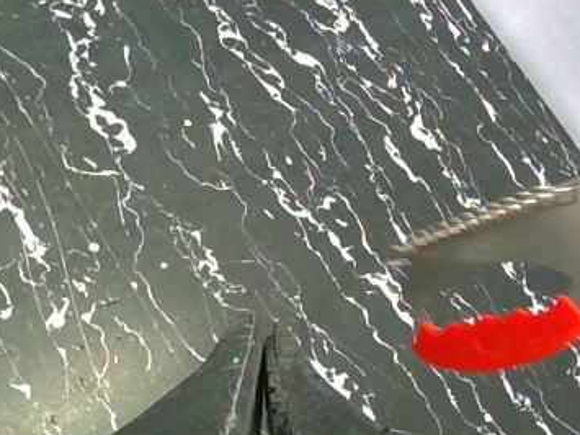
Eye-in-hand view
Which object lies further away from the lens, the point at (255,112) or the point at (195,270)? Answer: The point at (255,112) lies farther out.
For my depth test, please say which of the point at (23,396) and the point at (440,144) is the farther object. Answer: The point at (440,144), I'd say.
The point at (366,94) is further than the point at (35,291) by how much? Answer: I'd say 24.4cm.
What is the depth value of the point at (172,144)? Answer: 48.8cm, roughly.
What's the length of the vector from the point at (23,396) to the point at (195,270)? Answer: roughly 14.2cm
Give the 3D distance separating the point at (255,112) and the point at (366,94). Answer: I get 13.6cm.
